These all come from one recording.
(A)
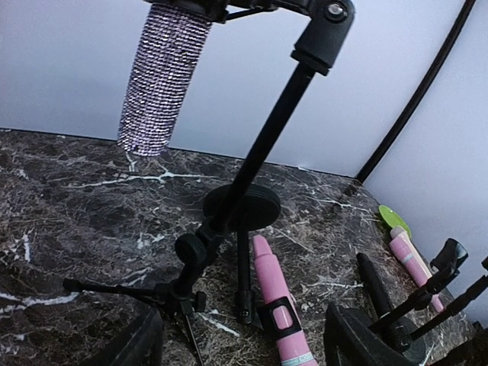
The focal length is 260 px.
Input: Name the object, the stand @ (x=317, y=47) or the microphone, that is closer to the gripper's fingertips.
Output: The stand.
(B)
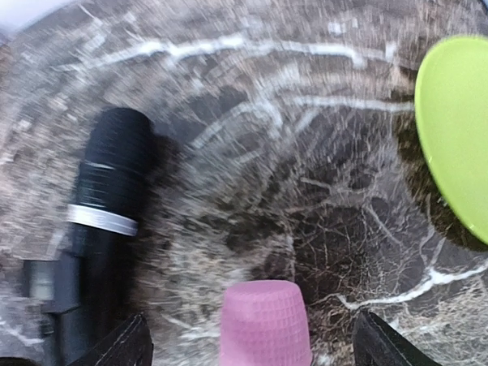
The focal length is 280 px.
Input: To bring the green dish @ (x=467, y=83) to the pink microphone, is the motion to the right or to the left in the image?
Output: Left.
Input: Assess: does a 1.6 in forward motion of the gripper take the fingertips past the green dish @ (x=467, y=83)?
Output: No.
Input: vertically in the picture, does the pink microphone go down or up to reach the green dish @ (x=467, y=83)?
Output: Up.
